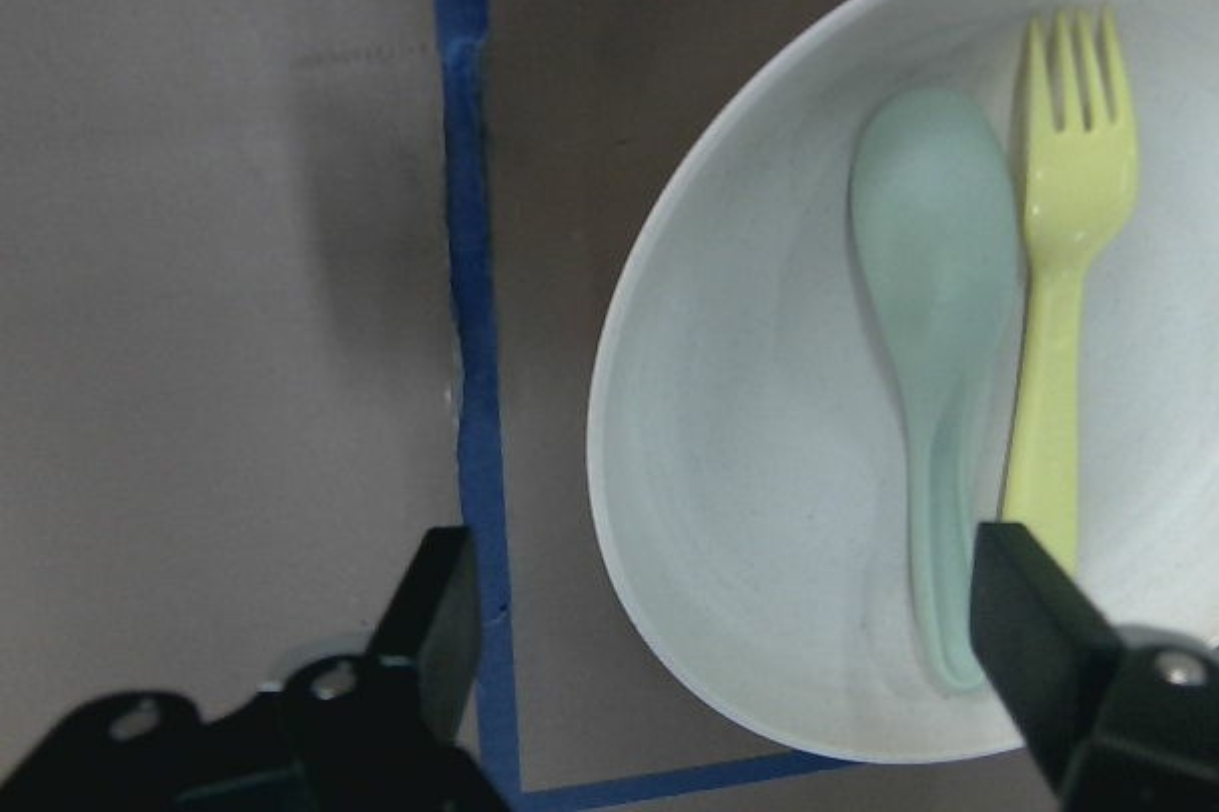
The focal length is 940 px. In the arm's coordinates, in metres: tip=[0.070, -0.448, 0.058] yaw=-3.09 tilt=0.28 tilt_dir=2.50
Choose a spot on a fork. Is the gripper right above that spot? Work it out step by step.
Fork: at (1079, 141)
Going straight down, the gripper lands at: (668, 427)
Offset right in the image ~ 0.087 m
Offset up in the image ~ 0.058 m
Image right, in the arm's axes = (cos(yaw), sin(yaw)) = (cos(-3.09), sin(-3.09)) = (-0.999, -0.052)
Image up, in the arm's axes = (-sin(yaw), cos(yaw)) = (0.052, -0.999)
Move = offset right * image right + offset up * image up = 0.087 * (-0.999, -0.052) + 0.058 * (0.052, -0.999) = (-0.084, -0.062) m
New position = tip + move = (0.070, -0.448) + (-0.084, -0.062) = (-0.014, -0.510) m
Length of the move = sqrt((-0.084)**2 + (-0.062)**2) = 0.104 m
Lined up (within 0.02 m)? 0.104 >= 0.02, so no
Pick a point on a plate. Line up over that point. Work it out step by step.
Plate: at (746, 436)
Going straight down, the gripper lands at: (668, 427)
Offset right in the image ~ 0.021 m
Offset up in the image ~ -0.009 m
Image right, in the arm's axes = (cos(yaw), sin(yaw)) = (cos(-3.09), sin(-3.09)) = (-0.999, -0.052)
Image up, in the arm's axes = (-sin(yaw), cos(yaw)) = (0.052, -0.999)
Move = offset right * image right + offset up * image up = 0.021 * (-0.999, -0.052) + (-0.009) * (0.052, -0.999) = (-0.021, 0.008) m
New position = tip + move = (0.070, -0.448) + (-0.021, 0.008) = (0.049, -0.440) m
Length of the move = sqrt((-0.021)**2 + 0.008**2) = 0.022 m
Already lined up (within 0.02 m)? 0.022 >= 0.02, so no
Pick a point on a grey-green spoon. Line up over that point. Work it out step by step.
Grey-green spoon: at (933, 209)
Going straight down, the gripper lands at: (668, 427)
Offset right in the image ~ 0.057 m
Offset up in the image ~ 0.044 m
Image right, in the arm's axes = (cos(yaw), sin(yaw)) = (cos(-3.09), sin(-3.09)) = (-0.999, -0.052)
Image up, in the arm's axes = (-sin(yaw), cos(yaw)) = (0.052, -0.999)
Move = offset right * image right + offset up * image up = 0.057 * (-0.999, -0.052) + 0.044 * (0.052, -0.999) = (-0.055, -0.047) m
New position = tip + move = (0.070, -0.448) + (-0.055, -0.047) = (0.015, -0.495) m
Length of the move = sqrt((-0.055)**2 + (-0.047)**2) = 0.072 m
Already lined up (within 0.02 m)? 0.072 >= 0.02, so no
